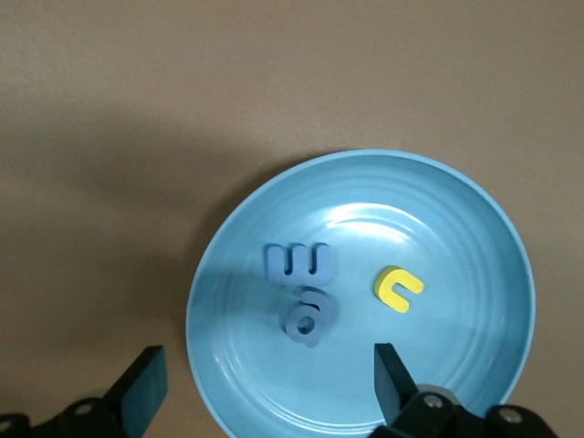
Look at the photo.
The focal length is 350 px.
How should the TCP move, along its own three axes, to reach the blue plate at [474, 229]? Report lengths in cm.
11.7 centimetres right / 4.9 centimetres up / 4.6 centimetres forward
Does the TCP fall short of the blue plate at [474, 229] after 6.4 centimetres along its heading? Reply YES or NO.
NO
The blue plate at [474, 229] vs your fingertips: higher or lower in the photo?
higher
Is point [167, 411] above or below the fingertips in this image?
below
